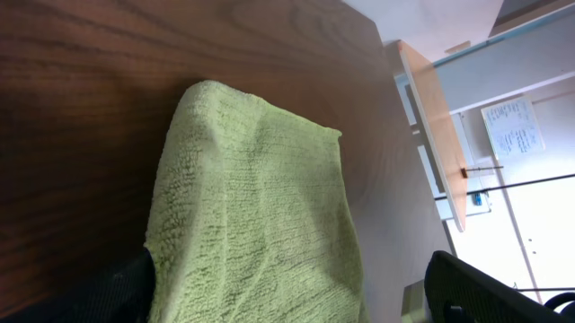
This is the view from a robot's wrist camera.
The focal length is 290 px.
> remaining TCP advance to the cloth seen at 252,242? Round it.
0.09 metres in the pointing direction.
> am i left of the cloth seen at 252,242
Nope.
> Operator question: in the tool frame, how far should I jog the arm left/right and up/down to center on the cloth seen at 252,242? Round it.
Shift 0.02 metres to the left and 0.07 metres down.
